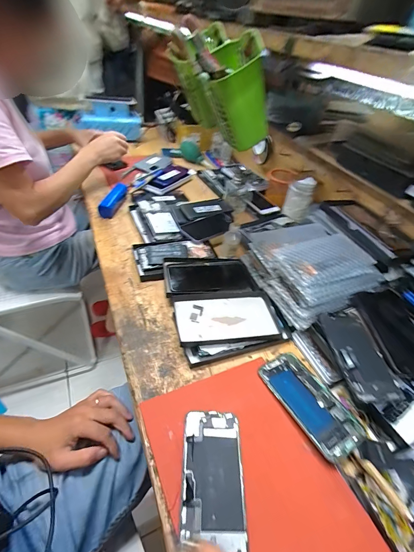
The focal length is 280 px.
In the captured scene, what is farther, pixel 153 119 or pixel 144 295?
pixel 153 119

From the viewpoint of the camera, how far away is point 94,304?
126.5cm

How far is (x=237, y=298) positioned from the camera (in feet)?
1.70

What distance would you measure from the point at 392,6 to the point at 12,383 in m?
1.33

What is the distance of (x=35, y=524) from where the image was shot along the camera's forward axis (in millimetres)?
367

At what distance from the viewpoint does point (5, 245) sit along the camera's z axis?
70.8cm

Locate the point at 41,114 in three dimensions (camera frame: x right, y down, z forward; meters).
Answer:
(-0.625, -0.607, 1.046)

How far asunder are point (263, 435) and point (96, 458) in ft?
0.82

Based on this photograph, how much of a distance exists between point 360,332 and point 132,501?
45.3cm

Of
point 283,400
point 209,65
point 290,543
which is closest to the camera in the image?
point 290,543

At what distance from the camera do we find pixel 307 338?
1.575 ft

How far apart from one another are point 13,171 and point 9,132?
0.08m

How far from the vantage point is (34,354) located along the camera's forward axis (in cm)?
109.1

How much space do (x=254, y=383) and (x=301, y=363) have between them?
88 millimetres

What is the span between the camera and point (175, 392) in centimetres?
39.2

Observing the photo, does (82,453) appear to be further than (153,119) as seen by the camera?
No

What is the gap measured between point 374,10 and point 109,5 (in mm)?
842

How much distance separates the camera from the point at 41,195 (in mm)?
596

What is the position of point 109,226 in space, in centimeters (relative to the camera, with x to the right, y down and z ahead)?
(-23.0, -11.8, 65.8)

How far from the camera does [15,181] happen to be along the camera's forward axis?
55.1 centimetres

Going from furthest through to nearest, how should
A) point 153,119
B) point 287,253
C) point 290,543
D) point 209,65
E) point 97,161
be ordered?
1. point 153,119
2. point 97,161
3. point 287,253
4. point 209,65
5. point 290,543

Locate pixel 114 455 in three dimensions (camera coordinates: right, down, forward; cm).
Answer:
(-14.4, 27.8, 43.0)

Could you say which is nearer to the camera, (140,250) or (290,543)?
(290,543)
